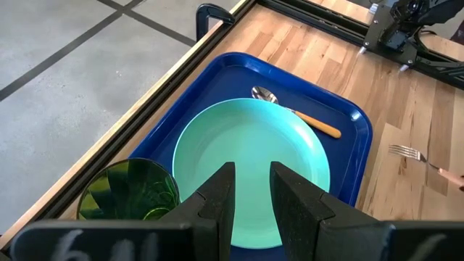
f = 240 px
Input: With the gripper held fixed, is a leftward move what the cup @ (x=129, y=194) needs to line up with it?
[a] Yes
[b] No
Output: b
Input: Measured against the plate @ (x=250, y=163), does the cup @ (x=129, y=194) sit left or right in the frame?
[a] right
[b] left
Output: b
